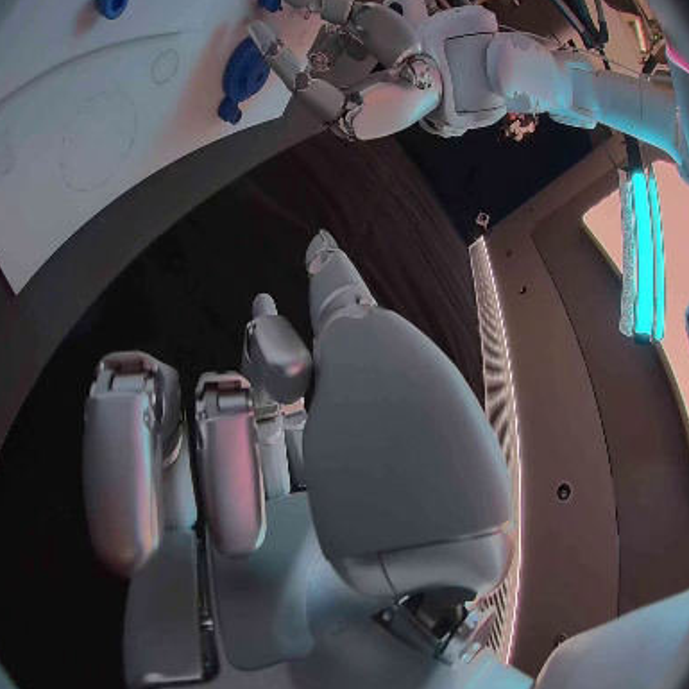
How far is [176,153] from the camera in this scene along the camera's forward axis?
176mm

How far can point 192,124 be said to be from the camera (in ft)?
0.556

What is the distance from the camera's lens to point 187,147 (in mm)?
185

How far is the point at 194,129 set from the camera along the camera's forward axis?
0.176m

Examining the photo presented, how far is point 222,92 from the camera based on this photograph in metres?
0.172

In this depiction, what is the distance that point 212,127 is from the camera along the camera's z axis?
0.651ft

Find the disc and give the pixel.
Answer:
(242, 70)

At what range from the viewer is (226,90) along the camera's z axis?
0.551 feet

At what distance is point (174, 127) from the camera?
0.151m
